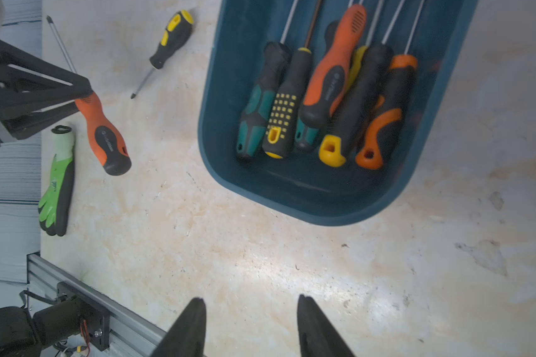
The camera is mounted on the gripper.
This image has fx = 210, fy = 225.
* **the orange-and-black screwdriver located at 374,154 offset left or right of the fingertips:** right: 9.0 cm
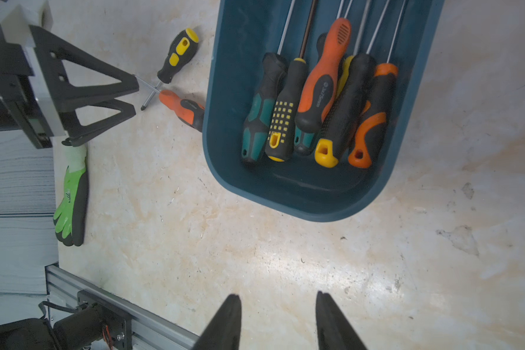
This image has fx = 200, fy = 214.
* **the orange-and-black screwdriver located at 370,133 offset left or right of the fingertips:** right: 7.3 cm
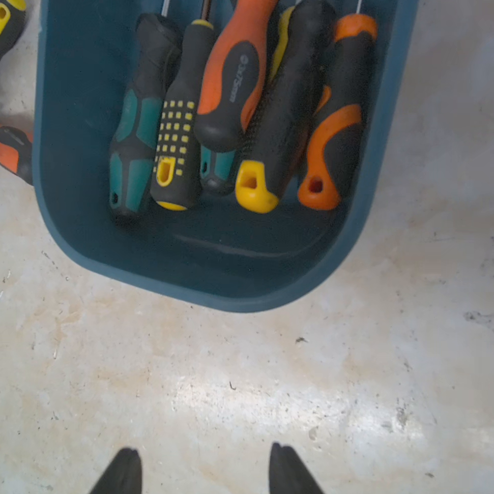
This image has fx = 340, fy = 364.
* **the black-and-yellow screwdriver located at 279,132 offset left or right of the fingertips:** right: 3.0 cm
